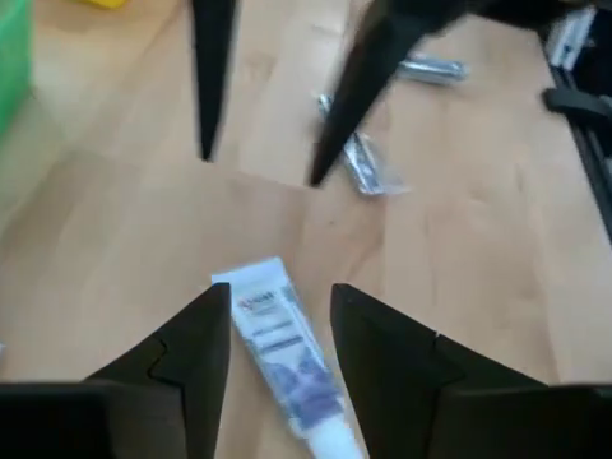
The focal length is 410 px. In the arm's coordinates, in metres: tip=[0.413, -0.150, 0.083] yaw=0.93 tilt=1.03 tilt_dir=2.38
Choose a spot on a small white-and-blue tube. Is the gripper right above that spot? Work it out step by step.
Small white-and-blue tube: at (283, 347)
Where the gripper would land: (231, 398)
Gap right in the picture ≈ 0.019 m
Gap up in the picture ≈ 0.018 m
Picture right, in the arm's axes = (cos(yaw), sin(yaw)) = (cos(0.93), sin(0.93)) = (0.598, 0.802)
Picture up, in the arm's axes = (-sin(yaw), cos(yaw)) = (-0.802, 0.598)
Move = gap right × picture right + gap up × picture up = 0.019 × (0.598, 0.802) + 0.018 × (-0.802, 0.598) = (-0.003, 0.026) m
New position = tip + move = (0.413, -0.150) + (-0.003, 0.026) = (0.410, -0.124) m
Distance to move = √((-0.003)² + 0.026²) = 0.026 m
Lined up (within 0.02 m)? 0.026 ≥ 0.02, so no
